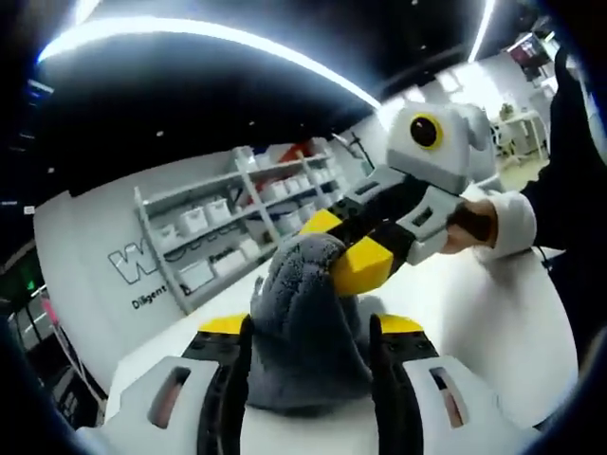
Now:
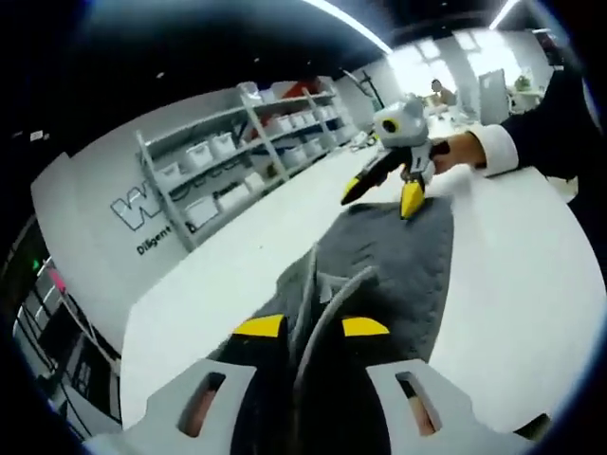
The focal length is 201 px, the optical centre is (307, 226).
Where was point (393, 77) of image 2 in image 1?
[382, 133]
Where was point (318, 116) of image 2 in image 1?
[312, 180]
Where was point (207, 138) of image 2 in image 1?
[203, 203]
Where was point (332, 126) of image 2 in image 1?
[326, 189]
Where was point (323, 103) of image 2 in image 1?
[318, 166]
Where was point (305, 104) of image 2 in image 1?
[300, 168]
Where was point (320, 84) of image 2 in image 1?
[314, 146]
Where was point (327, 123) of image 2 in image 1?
[322, 187]
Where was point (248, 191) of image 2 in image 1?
[243, 258]
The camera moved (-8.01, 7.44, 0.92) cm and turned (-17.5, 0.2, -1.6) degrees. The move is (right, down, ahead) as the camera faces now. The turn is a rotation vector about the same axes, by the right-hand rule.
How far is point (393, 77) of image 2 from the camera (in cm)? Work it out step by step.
In image 1: (382, 133)
Lens distortion: too large to triangulate
Depth by eye ~ 390.5 cm
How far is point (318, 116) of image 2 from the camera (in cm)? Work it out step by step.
In image 1: (312, 180)
Lens distortion: too large to triangulate
Depth by eye ~ 338.9 cm
